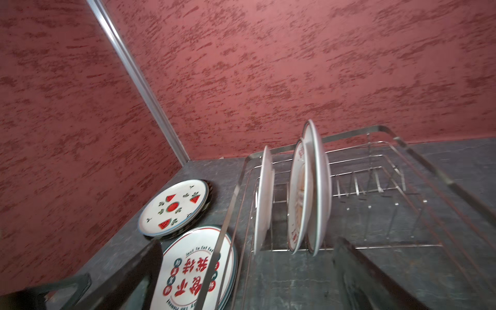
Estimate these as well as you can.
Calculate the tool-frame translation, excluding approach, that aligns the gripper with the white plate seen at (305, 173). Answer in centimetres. 8.2 centimetres right; 4.0 centimetres down
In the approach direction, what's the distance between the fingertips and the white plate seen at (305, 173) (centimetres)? 12.8 centimetres
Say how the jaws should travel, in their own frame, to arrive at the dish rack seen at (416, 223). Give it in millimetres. 287 millimetres right; 144 millimetres down; 143 millimetres forward
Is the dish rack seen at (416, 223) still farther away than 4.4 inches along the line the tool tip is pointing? Yes
